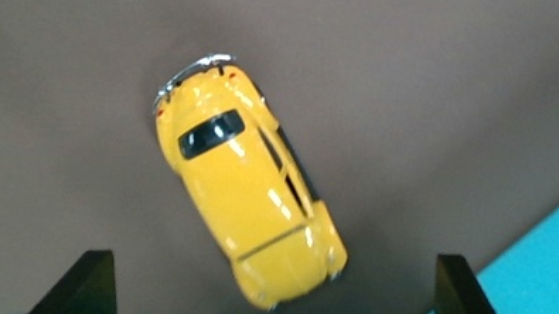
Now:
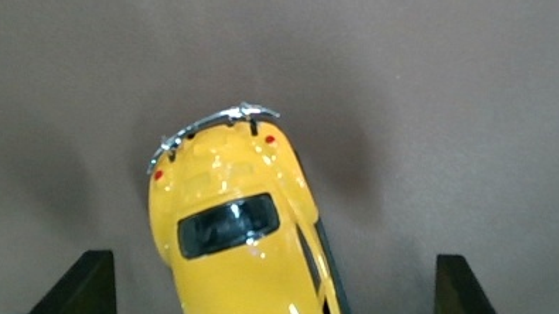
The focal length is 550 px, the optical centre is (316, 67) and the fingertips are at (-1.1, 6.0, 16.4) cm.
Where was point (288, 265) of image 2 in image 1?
[254, 154]
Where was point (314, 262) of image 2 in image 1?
[276, 152]
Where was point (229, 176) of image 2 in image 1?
[207, 103]
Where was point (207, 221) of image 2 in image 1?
[196, 133]
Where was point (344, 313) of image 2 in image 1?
[309, 191]
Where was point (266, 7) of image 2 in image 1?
out of view
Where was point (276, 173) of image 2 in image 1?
[239, 96]
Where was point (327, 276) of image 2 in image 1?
[289, 162]
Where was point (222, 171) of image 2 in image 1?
[202, 101]
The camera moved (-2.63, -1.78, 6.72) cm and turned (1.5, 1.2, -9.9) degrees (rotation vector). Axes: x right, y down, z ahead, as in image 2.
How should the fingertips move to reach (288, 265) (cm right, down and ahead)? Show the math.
In image 1: (254, 154)
Lens distortion: small
Corrected for the turn = (254, 154) rotated by (-1.5, -1.2, 9.9) degrees = (227, 156)
Shift in y = 156 - 265 = -109 px
Pixels from centre = 156 - 67 = 89 px
Depth = (focal length * move down - pixels from centre * move ahead) / shift = (550 * (-1.78) - 89 * 6.72) / (-109) = (-979 - 598.08) / (-109) = -1577.08 / (-109) = 14.5 cm
Right of the camera = (x - centre x) * depth / focal length = (288 - 316) * 14.5 / 550 = -0.7 cm
Down from the camera = (y - centre y) * depth / focal length = (265 - 67) * 14.5 / 550 = 5.2 cm
From the fingertips = (right, down, depth) - fingertips = (-0.7, 5.2, 14.5) - (-1.1, 6.0, 16.4) = (0.4, -0.8, -1.9) cm
If I closed now, would that point be between the fingertips? yes
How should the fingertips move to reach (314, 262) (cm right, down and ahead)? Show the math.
In image 1: (276, 152)
Lens distortion: small
Corrected for the turn = (276, 152) rotated by (-1.5, -1.2, 9.9) degrees = (249, 158)
Shift in y = 158 - 262 = -104 px
Pixels from centre = 158 - 67 = 91 px
Depth = (focal length * move down - pixels from centre * move ahead) / shift = (550 * (-1.78) - 91 * 6.72) / (-104) = (-979 - 611.52) / (-104) = -1590.52 / (-104) = 15.3 cm
Right of the camera = (x - centre x) * depth / focal length = (314 - 316) * 15.3 / 550 = -0.1 cm
Down from the camera = (y - centre y) * depth / focal length = (262 - 67) * 15.3 / 550 = 5.4 cm
From the fingertips = (right, down, depth) - fingertips = (-0.1, 5.4, 15.3) - (-1.1, 6.0, 16.4) = (1.0, -0.6, -1.1) cm
If I closed now, would that point be between the fingertips? yes
